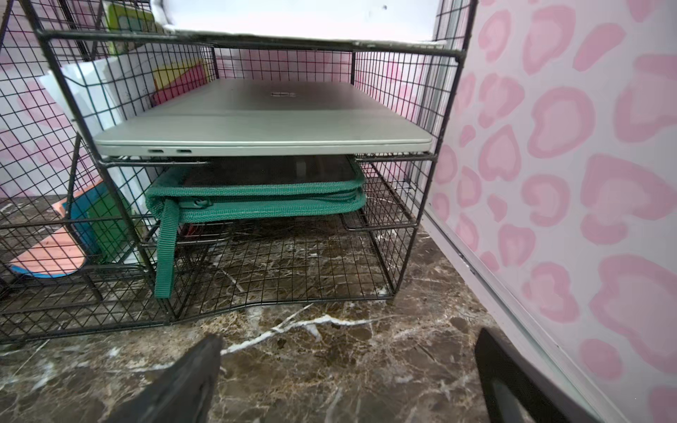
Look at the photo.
Q1. Can you tell how far pixel (x=67, y=268) is from the camera? (in cm) Answer in JSON.
A1. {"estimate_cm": 25.3}

Q2. depth of the closed silver laptop at (x=264, y=124)
(in cm) Answer in JSON.
A2. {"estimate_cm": 17.3}

Q3. how much farther is pixel (x=568, y=54) compared to the green zipped case at (x=256, y=203)
(in cm) Answer in JSON.
A3. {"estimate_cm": 5.1}

Q4. So which is further, pixel (x=476, y=70) or pixel (x=464, y=382)? Answer in JSON.
A4. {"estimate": "pixel (x=476, y=70)"}

Q5. Who's closer to the camera, pixel (x=485, y=190) or pixel (x=584, y=213)? Answer in JSON.
A5. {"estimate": "pixel (x=584, y=213)"}

Q6. Checking: how far is the green zipped case at (x=256, y=203) from the closed silver laptop at (x=264, y=124)? (in cm) Answer in JSON.
A6. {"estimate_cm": 6.2}

